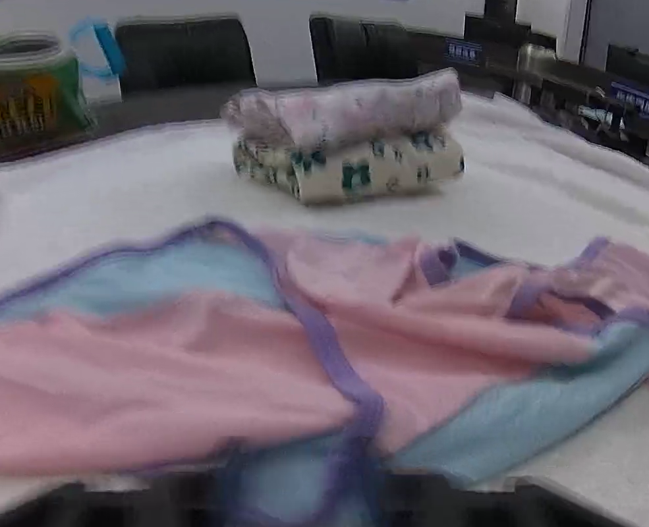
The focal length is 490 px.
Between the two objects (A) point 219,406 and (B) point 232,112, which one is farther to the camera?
(B) point 232,112

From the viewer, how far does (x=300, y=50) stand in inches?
111.68

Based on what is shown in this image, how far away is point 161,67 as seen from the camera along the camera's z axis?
4.853 ft

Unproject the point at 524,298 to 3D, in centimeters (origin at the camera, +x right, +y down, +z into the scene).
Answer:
(10.2, 1.6, 23.5)

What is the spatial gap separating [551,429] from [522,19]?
4473mm

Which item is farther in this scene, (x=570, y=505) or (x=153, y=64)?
(x=153, y=64)

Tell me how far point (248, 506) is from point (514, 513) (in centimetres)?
9.3

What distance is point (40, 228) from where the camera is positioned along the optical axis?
1.067 feet

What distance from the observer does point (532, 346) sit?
0.670 feet

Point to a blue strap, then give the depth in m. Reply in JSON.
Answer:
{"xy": [115, 52], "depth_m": 0.660}

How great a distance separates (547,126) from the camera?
75.2 cm

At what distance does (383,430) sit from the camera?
16.4 centimetres

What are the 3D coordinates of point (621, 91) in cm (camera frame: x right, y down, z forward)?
(146.8, -90.2, 201.3)

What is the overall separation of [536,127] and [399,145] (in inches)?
18.32

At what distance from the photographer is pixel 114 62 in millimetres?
674

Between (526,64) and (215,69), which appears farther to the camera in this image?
(215,69)

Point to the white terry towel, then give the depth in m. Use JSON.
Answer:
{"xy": [532, 180], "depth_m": 0.539}

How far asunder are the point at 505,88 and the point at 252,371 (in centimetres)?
91.3

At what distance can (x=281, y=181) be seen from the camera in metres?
0.396
